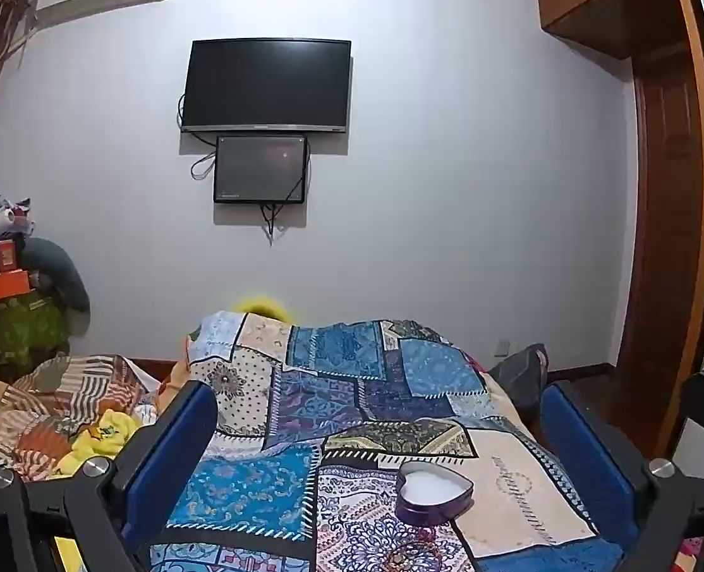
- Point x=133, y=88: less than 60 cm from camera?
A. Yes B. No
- B
